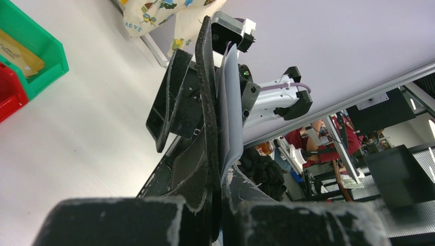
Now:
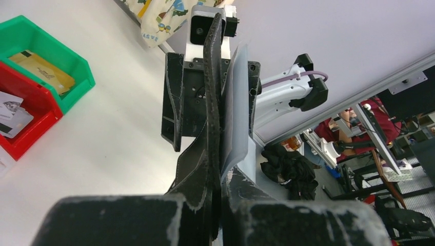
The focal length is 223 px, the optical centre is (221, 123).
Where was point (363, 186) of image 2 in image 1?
[322, 191]
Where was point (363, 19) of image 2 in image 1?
[342, 37]
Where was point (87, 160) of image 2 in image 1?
[54, 153]
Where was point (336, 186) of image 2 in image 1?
[298, 190]
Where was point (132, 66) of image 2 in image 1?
[111, 55]
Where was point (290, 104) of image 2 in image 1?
[275, 112]
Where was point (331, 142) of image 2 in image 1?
[299, 149]
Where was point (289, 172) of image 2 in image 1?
[261, 176]
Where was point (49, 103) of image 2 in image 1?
[13, 86]
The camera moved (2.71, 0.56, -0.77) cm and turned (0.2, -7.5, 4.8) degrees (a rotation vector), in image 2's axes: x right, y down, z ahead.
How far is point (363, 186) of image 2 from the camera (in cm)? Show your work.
In image 1: (322, 191)
Lens distortion: small
Corrected for the turn = (322, 191) rotated by (-0.2, 7.5, -4.8) degrees = (366, 186)
Parallax in x = 366 - 363 = 3 px, too small to triangulate
Estimated depth ~ 410.5 cm
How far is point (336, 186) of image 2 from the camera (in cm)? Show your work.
In image 1: (298, 190)
Lens distortion: small
Corrected for the turn = (298, 190) rotated by (-0.2, 7.5, -4.8) degrees = (338, 186)
Parallax in x = 338 - 336 = 2 px, too small to triangulate
Estimated depth ~ 392.4 cm
